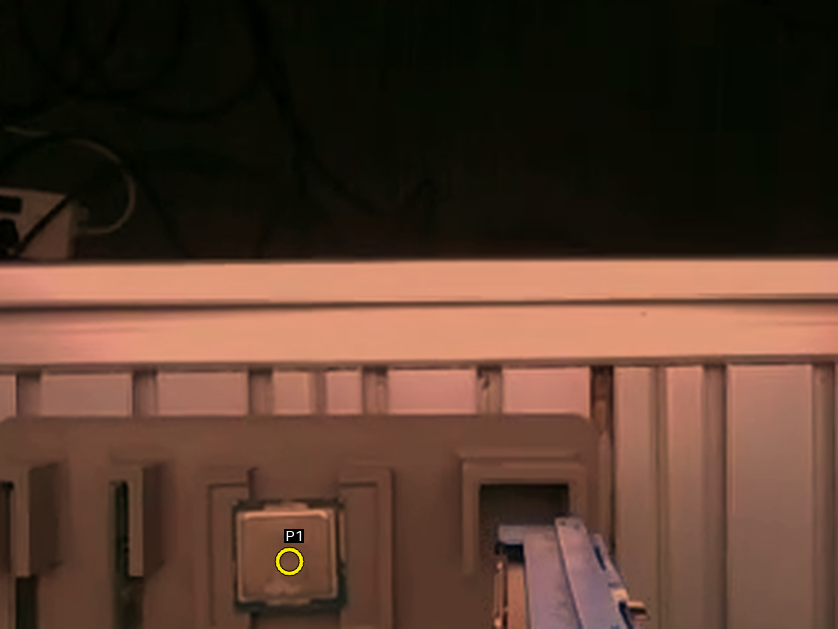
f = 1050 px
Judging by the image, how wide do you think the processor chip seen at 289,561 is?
Something like 36 millimeters.
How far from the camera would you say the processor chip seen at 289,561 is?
The processor chip seen at 289,561 sits about 344 millimeters away.
